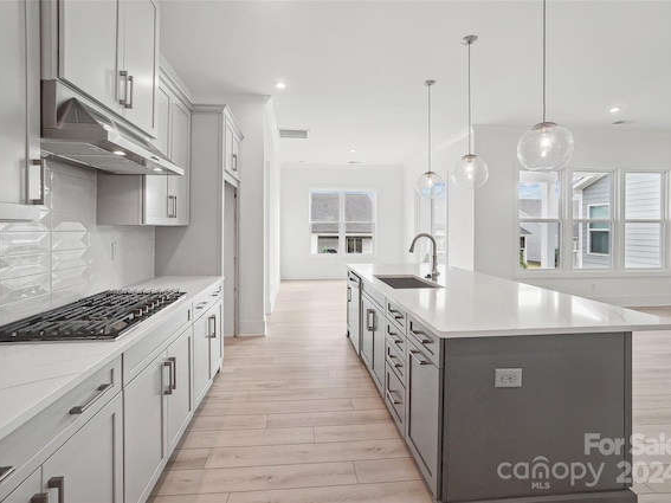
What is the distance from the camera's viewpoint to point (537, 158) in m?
2.64

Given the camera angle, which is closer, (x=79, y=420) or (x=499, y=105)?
(x=79, y=420)

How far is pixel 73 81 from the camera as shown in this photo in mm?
1395

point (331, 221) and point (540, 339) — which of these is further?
point (331, 221)

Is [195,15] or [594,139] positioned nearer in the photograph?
[195,15]

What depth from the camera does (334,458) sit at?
6.81ft

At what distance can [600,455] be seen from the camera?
167 centimetres

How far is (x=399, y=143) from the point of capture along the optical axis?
23.5ft

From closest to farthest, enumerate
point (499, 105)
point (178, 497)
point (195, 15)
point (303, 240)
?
point (178, 497), point (195, 15), point (499, 105), point (303, 240)

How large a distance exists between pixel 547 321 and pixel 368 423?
135 cm

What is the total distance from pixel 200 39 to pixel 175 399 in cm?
297

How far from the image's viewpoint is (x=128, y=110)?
1886 millimetres

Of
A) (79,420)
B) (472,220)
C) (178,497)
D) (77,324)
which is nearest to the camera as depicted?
(79,420)

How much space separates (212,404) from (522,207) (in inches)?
232

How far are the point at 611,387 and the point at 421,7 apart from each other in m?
2.77

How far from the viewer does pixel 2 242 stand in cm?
152

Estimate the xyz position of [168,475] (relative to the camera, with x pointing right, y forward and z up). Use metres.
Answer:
(-0.88, 1.91, -1.17)

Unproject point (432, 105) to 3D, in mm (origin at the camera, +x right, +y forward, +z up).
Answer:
(1310, 5005, 1972)

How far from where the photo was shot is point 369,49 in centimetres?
343

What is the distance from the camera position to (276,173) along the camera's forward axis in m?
7.26

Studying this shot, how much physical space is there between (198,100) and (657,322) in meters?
4.66

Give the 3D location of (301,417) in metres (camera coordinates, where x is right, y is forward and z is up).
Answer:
(-0.24, 2.54, -1.15)

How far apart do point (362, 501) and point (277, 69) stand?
3.80 m
